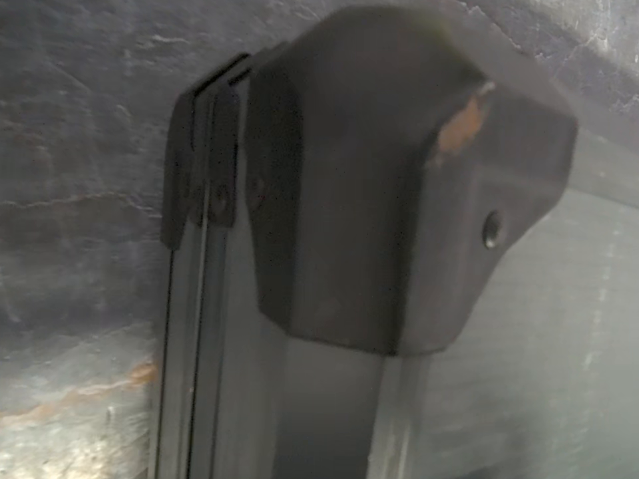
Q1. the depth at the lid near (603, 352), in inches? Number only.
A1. 4.0

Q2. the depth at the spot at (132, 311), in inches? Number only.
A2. 5.7

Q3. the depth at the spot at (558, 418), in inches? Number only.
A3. 3.8

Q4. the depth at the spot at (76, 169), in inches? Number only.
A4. 5.3

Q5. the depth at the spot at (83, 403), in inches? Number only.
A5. 5.5

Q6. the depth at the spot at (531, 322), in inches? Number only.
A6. 3.3

